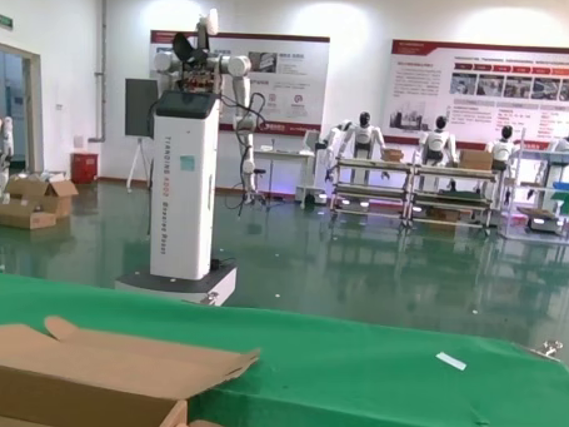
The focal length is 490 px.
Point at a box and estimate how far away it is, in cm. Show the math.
Position in the image: (473, 160)
Edge pixels: (461, 158), (492, 161)
Apparent span = √((492 - 461)² + (161 - 158)²) = 31 px
Real span ≈ 34.0 cm
Distance = focal length · real span / apparent span = 490 · 34.0 / 31 = 537.4 cm
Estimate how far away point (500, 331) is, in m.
2.949
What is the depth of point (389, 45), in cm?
594.6
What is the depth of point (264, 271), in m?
3.805
